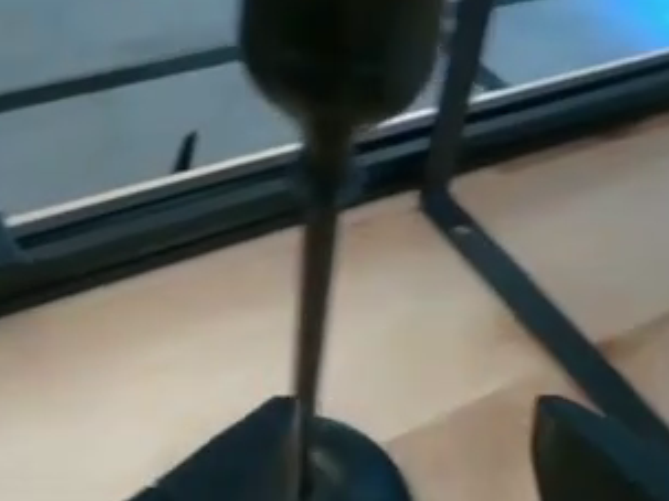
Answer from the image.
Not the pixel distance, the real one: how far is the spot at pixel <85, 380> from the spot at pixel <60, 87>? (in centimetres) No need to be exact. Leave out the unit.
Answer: 158
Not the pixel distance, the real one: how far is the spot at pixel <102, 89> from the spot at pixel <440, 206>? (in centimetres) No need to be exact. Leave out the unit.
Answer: 149
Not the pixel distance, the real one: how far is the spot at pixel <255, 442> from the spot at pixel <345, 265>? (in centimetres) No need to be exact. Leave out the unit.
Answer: 20
